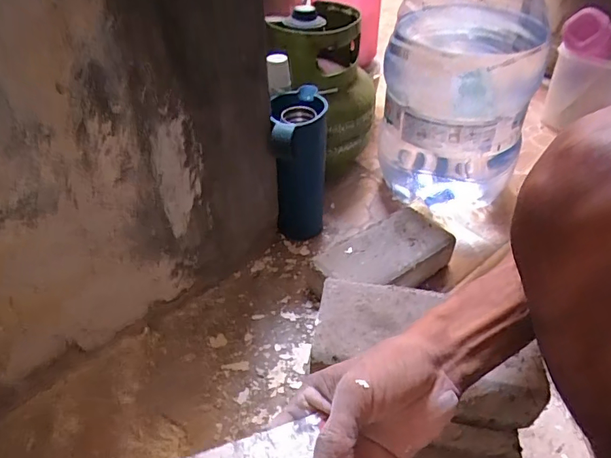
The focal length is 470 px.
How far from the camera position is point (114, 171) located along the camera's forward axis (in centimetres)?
51.7

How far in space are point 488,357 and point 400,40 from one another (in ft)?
1.722

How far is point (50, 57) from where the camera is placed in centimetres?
41.9

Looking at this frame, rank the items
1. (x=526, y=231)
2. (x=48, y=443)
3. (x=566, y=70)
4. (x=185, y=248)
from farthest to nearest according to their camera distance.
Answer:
(x=566, y=70) → (x=185, y=248) → (x=48, y=443) → (x=526, y=231)

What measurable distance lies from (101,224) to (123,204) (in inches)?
1.30

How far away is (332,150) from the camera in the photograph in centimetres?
83.4

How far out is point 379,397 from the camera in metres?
0.277

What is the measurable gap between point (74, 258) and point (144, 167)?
13.1cm

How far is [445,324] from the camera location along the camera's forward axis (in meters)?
0.322

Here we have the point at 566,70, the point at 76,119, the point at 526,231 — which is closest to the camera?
the point at 526,231

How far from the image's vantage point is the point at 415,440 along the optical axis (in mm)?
296

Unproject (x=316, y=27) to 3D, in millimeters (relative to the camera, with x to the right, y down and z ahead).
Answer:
(18, -337, 785)

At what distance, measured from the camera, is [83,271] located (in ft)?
1.824

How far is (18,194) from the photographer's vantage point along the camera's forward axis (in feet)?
1.498

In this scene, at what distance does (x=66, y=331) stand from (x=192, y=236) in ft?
0.641

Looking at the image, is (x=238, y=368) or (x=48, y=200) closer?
(x=48, y=200)

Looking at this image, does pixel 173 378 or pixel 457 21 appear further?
pixel 457 21

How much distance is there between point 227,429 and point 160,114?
1.228 feet

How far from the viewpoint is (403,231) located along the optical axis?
2.345 feet

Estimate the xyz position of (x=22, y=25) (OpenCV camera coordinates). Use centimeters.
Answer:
(-23.7, -17.1, 39.3)

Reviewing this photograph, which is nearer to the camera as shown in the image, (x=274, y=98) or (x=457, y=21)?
(x=274, y=98)

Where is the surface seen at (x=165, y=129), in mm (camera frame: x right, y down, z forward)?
(-160, -114, 537)

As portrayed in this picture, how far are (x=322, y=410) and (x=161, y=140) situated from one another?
0.371 meters
